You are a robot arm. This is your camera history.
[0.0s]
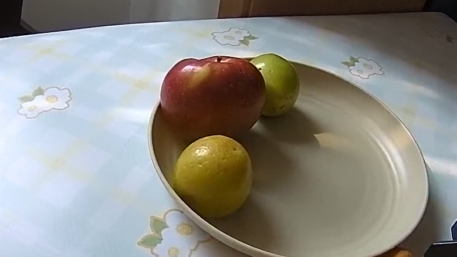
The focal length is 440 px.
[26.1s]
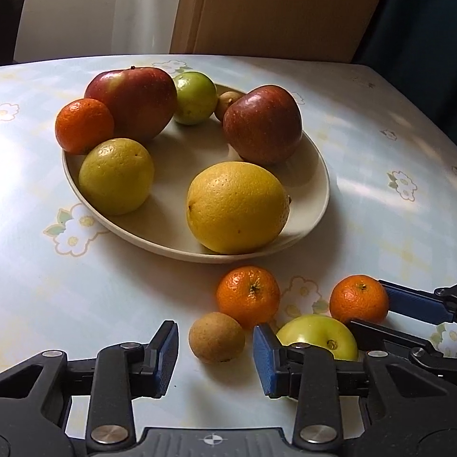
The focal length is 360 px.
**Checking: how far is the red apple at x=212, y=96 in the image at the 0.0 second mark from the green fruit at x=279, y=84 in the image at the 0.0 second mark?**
2.6in

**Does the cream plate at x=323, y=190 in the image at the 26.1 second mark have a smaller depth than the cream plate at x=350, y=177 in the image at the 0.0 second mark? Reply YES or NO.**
YES

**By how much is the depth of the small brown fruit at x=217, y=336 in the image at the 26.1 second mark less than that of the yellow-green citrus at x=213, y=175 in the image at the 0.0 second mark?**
2.6in

